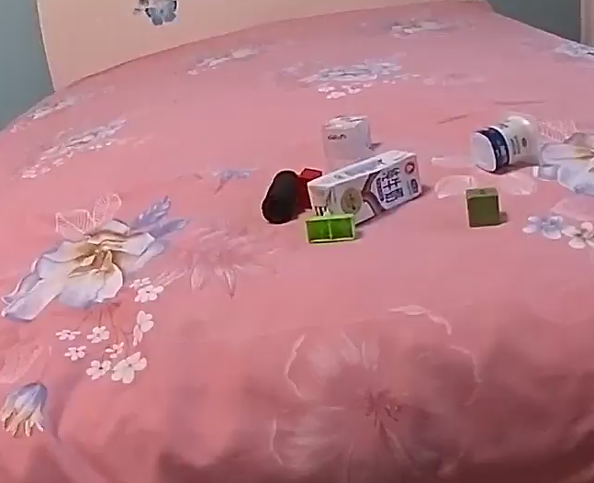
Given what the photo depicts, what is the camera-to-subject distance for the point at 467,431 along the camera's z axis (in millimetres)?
373

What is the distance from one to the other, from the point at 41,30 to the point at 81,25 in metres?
0.187

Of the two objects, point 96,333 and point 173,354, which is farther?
point 96,333

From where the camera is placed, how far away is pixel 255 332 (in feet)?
1.381

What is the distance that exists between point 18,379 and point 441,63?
1059 mm

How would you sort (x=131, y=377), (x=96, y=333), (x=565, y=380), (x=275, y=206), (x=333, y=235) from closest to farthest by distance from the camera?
(x=565, y=380) → (x=131, y=377) → (x=96, y=333) → (x=333, y=235) → (x=275, y=206)

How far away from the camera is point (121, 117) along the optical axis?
130.4 cm

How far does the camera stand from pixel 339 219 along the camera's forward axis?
51.9cm

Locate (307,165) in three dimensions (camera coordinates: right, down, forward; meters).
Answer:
(0.011, -0.097, 0.715)

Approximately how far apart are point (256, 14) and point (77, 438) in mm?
2159

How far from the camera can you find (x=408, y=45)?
1.465 m

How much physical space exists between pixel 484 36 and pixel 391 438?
143.0 centimetres

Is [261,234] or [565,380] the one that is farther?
[261,234]

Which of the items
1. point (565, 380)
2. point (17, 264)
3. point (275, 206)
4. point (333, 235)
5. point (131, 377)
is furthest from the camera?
point (17, 264)

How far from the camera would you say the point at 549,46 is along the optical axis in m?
1.305

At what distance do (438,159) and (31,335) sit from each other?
0.493m

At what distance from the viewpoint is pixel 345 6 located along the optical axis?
224.3 centimetres

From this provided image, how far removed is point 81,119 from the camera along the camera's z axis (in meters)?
1.458

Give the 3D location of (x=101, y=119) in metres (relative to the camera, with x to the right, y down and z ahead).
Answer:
(-0.496, -0.331, 1.366)

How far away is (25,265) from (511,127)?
0.590 m

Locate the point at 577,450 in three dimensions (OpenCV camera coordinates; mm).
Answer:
(216, 152, 371)

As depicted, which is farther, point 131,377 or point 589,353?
point 131,377

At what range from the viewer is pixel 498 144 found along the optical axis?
0.580m
